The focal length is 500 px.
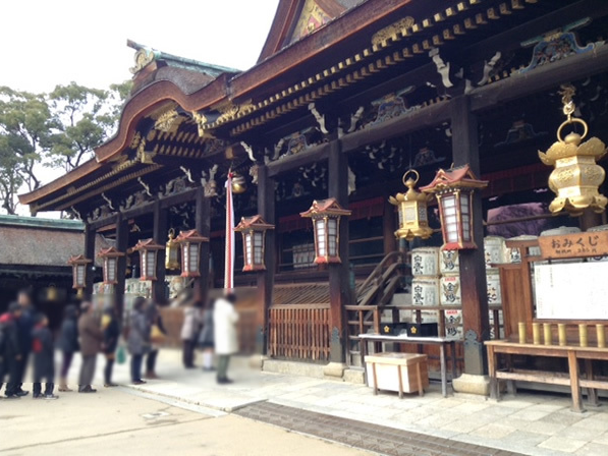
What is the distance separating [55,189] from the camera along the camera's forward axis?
1616 centimetres

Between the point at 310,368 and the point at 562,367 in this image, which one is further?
the point at 310,368

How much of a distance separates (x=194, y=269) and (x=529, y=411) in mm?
8316

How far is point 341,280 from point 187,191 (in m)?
6.09

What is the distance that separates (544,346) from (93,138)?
3062 cm

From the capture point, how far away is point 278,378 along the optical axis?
8.99m

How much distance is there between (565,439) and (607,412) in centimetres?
125

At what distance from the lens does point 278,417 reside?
6.26 m

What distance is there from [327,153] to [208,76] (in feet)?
12.4

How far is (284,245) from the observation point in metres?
15.2

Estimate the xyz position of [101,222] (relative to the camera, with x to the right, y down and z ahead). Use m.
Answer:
(-7.23, -0.20, 17.85)

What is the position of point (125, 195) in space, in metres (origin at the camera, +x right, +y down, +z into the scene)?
(-5.89, -1.06, 16.54)

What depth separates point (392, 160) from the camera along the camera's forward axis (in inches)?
451

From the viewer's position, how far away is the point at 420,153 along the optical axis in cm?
1107

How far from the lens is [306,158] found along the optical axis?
9.75m

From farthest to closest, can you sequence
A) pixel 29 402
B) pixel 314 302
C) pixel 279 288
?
pixel 279 288
pixel 314 302
pixel 29 402

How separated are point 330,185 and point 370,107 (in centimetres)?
155

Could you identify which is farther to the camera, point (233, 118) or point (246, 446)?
point (233, 118)

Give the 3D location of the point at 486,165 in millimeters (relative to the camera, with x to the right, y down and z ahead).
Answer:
(3660, -1257, 10058)

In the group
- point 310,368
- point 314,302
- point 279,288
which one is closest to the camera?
point 310,368

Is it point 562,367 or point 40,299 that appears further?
point 562,367

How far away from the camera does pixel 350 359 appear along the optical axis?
342 inches

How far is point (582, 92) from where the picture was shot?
7.89 m
